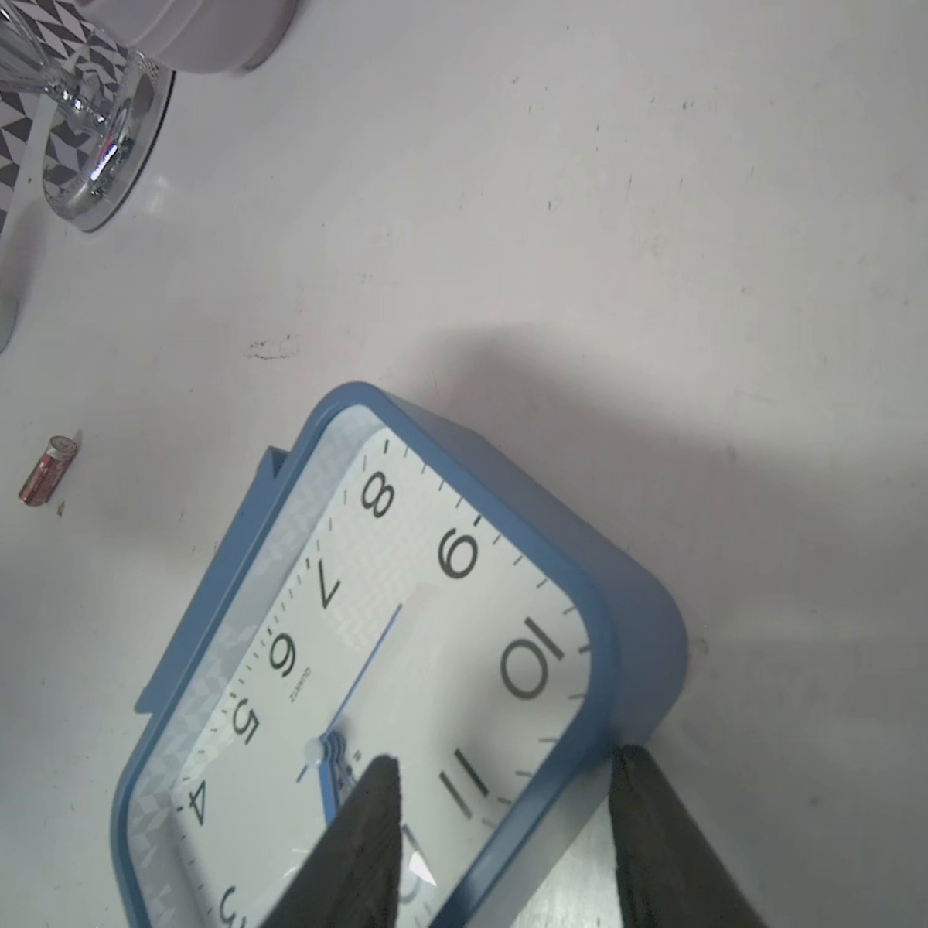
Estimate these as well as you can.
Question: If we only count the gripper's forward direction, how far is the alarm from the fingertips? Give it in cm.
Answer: 3.6 cm

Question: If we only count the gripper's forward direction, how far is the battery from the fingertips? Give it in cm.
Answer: 20.4 cm

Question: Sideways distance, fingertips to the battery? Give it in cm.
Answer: 23.6 cm to the left

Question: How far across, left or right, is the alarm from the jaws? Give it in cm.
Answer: 0.9 cm to the left

